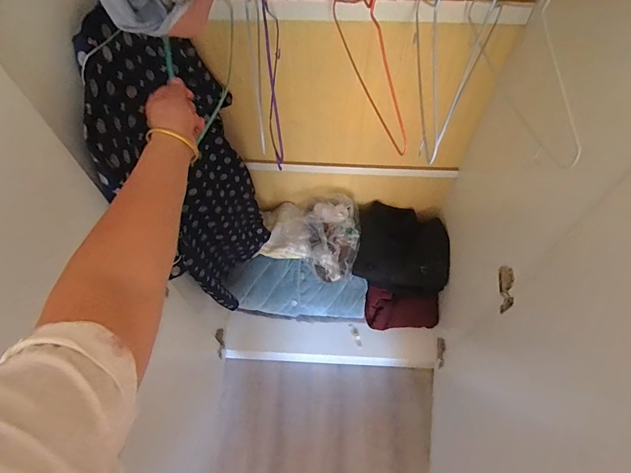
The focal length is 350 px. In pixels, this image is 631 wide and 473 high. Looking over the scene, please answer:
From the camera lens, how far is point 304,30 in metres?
0.807

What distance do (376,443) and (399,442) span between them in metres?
0.076

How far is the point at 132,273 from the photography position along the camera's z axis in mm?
318

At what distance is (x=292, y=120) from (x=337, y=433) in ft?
3.448

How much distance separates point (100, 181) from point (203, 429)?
893mm

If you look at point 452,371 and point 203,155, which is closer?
point 203,155

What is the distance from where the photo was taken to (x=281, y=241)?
111.3 cm

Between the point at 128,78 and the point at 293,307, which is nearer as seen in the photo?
the point at 128,78

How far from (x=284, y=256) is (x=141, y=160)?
30.20 inches

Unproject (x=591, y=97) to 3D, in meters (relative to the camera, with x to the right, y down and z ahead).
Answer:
(0.436, -0.219, 0.552)

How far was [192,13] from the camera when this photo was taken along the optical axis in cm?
38.7

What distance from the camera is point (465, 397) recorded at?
0.950 metres

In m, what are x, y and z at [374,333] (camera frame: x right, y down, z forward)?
(0.218, 0.361, 1.302)

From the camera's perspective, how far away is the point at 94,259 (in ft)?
1.007

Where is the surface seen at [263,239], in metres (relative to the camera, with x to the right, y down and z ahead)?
(-0.166, 0.009, 1.115)

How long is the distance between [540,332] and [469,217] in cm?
37.0

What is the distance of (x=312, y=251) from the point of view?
44.69 inches

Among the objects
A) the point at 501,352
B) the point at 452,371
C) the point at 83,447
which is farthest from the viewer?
the point at 452,371

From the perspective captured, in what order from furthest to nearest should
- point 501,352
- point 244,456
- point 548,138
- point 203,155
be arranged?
point 244,456 > point 501,352 > point 203,155 > point 548,138

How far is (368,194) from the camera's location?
3.940 feet

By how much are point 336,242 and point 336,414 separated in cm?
62.9

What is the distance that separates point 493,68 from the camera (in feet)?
2.723

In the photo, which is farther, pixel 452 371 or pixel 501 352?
pixel 452 371
